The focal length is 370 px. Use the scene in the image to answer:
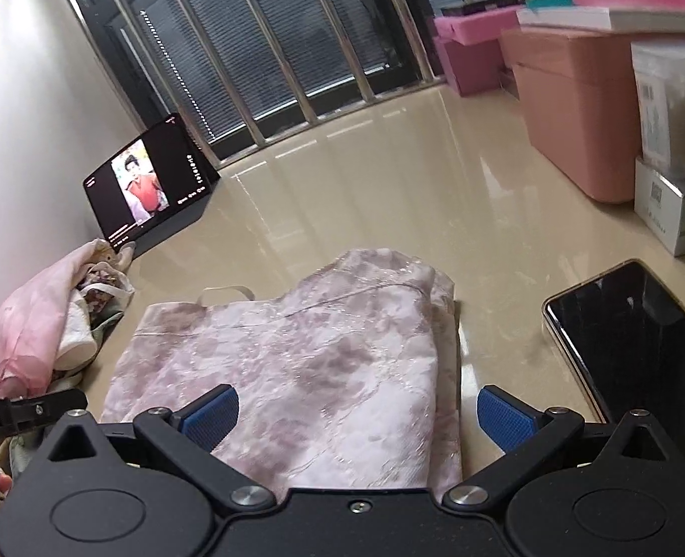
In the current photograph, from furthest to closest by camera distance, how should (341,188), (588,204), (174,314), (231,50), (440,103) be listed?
(231,50)
(440,103)
(341,188)
(174,314)
(588,204)

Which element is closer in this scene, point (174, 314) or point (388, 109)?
point (174, 314)

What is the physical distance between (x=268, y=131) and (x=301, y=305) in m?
0.70

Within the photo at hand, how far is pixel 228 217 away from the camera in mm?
547

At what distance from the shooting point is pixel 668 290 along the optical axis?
0.15 metres

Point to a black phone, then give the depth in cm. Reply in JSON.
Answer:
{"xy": [640, 371], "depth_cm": 13.5}

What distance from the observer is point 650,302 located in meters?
0.16

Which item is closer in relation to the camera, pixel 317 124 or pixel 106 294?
pixel 106 294

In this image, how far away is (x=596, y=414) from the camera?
0.456 ft

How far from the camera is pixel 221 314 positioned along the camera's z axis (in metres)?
0.29

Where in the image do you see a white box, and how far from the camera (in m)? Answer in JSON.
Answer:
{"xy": [665, 206], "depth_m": 0.171}

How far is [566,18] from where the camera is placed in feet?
0.64

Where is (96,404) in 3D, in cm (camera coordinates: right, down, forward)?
(-27.4, 13.5, 32.8)

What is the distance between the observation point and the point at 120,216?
722mm

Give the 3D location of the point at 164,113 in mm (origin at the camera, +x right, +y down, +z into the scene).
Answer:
(-474, -441, 842)

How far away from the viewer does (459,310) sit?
23.1 centimetres

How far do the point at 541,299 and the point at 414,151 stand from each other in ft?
0.99

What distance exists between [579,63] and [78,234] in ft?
3.07

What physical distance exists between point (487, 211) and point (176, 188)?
0.64 meters
